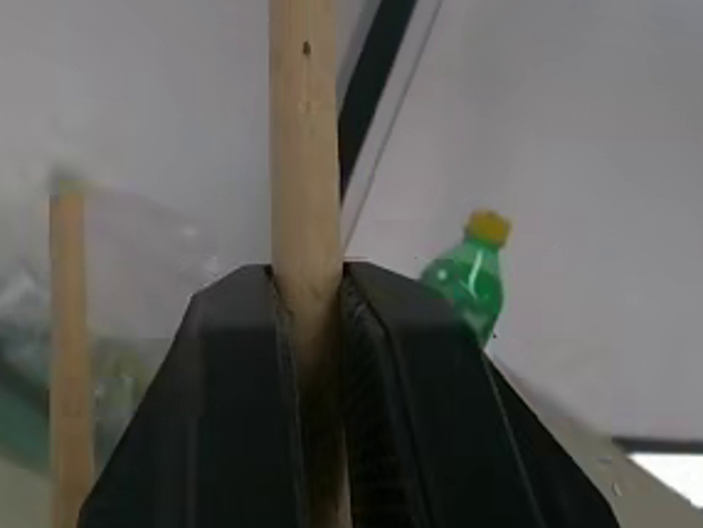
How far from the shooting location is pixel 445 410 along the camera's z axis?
2.82 inches

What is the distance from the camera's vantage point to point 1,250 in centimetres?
49.4

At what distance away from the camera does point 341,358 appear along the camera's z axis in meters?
0.092

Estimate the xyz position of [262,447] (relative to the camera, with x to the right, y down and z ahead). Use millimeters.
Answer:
(-6, 12, 65)

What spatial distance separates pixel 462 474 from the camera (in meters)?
0.067

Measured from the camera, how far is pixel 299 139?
0.308 feet

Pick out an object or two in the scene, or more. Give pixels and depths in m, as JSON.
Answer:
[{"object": "wooden chopsticks", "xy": [294, 1], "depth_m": 0.096}]

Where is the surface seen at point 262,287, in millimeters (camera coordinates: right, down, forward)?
(-8, 2, 88)

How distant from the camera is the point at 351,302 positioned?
88mm

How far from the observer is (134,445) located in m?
0.068

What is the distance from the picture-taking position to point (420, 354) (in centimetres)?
7.7
